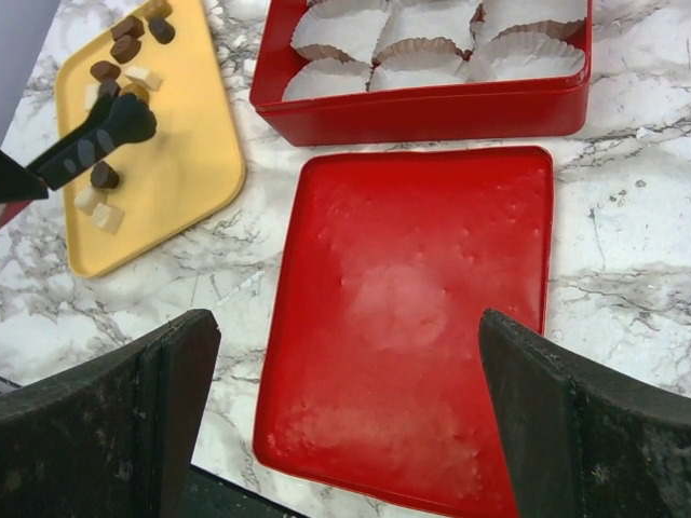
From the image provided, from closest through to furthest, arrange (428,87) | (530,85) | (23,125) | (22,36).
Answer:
(530,85) → (428,87) → (23,125) → (22,36)

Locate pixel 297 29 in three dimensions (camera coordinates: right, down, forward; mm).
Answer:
(-43, -208, 427)

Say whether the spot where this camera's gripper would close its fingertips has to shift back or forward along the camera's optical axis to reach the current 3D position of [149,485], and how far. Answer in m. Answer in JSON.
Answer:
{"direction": "back", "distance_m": 0.044}

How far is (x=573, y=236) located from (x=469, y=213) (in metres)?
0.073

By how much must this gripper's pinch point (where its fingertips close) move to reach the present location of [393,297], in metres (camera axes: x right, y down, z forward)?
(0.036, 0.009, 0.198)

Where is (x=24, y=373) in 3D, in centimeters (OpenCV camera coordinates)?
(-33.3, 12.0, 49.4)

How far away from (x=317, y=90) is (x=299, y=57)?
0.134 ft

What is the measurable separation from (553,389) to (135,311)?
43.6 cm

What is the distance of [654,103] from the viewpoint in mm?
309

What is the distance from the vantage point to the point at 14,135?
2.033 ft

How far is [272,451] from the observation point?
1.163 feet

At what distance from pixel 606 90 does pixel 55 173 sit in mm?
422

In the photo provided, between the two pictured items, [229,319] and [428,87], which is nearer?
[428,87]

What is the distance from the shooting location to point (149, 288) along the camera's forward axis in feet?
1.485

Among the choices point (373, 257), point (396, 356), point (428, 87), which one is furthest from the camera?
point (373, 257)

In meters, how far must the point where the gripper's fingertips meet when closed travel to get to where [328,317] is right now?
0.218

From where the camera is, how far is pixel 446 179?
354 millimetres

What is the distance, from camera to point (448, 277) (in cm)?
33.4

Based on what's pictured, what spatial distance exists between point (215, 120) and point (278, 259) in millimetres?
172

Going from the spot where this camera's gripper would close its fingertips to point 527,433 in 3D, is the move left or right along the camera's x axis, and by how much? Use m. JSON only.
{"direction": "right", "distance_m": 0.041}

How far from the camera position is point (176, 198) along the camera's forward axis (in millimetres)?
466

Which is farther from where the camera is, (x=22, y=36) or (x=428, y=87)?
(x=22, y=36)

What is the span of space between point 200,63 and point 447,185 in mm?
317

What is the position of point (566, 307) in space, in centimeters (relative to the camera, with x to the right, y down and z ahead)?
(14.4, 3.1, 29.9)

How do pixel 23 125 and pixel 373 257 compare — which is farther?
pixel 23 125

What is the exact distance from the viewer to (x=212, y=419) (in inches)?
15.23

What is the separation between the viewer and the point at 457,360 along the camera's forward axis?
317mm
